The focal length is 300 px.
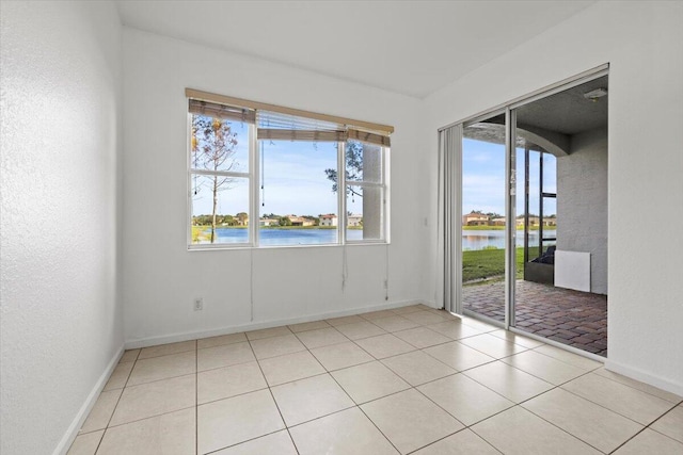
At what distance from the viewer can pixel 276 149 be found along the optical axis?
3.51 m

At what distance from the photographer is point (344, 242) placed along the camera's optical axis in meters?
3.86

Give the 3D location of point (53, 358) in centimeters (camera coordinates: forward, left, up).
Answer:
(143, 135, -62)

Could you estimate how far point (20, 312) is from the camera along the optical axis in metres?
1.18

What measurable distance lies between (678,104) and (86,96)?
386 cm

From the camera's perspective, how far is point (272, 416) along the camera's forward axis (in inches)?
71.9

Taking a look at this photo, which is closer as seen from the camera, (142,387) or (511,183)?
(142,387)

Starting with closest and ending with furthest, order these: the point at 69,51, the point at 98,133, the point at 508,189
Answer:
the point at 69,51
the point at 98,133
the point at 508,189

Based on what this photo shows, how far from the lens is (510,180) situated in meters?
3.31

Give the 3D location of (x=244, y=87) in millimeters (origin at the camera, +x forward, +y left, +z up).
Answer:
(3256, 1033, 1496)

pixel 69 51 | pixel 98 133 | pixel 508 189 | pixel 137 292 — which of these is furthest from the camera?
pixel 508 189

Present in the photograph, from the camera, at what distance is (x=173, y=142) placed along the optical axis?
9.75ft

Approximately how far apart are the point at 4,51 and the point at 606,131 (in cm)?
375

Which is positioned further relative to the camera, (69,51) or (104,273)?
(104,273)

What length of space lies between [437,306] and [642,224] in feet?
7.77

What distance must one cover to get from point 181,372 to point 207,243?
1.27 meters

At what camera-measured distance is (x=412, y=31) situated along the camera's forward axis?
9.45ft

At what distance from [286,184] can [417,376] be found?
2398 millimetres

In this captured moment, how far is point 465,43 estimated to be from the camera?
10.00 feet

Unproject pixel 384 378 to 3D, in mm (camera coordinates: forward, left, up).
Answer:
(2268, -322, -1129)

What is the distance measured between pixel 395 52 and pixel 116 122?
9.00ft

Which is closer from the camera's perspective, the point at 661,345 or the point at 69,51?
the point at 69,51

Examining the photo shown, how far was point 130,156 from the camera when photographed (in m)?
2.80
